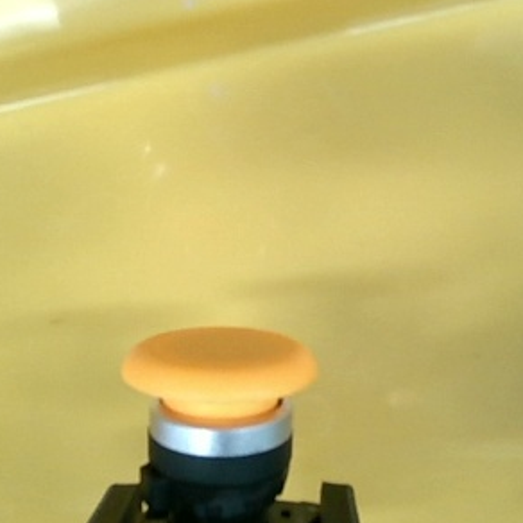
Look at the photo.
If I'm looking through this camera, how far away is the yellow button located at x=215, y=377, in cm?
12.7
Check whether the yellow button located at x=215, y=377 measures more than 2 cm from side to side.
yes
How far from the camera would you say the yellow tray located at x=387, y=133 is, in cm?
19.0
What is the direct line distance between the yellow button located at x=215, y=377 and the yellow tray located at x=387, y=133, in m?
0.094
